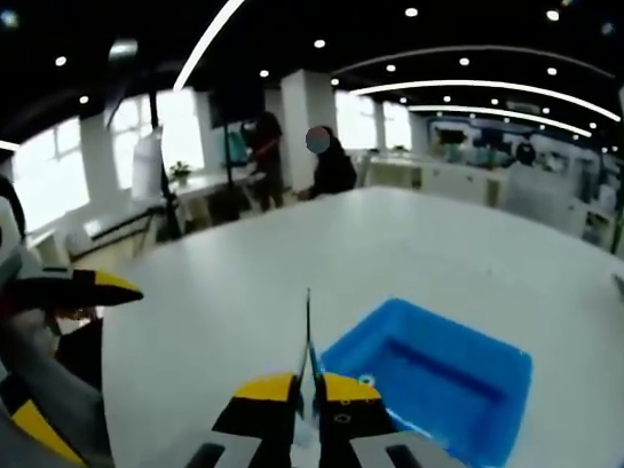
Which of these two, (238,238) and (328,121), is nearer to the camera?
(238,238)

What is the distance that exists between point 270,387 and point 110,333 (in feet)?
1.202

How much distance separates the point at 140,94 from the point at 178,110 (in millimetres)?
866

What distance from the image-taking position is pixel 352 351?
204mm

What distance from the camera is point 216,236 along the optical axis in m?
0.639

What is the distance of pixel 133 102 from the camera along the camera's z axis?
2993 mm

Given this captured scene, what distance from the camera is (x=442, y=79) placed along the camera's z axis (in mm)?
3476

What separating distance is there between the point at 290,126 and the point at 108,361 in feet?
14.683

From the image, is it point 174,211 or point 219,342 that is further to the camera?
point 174,211

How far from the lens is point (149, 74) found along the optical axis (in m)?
2.919

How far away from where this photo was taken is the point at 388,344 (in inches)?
9.39

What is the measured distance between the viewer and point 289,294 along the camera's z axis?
36.0 centimetres

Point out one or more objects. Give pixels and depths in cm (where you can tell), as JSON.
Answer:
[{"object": "tweezers", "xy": [309, 328]}, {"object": "container", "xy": [452, 387], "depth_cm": 17.3}]

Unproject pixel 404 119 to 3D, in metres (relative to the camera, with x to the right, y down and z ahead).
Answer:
(2.406, -3.025, 5.517)

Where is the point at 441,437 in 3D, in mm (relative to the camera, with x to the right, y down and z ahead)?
(112, 166, 127)

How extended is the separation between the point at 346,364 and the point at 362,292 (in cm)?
16.0

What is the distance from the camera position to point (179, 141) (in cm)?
371.9

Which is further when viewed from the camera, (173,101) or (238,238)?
(173,101)
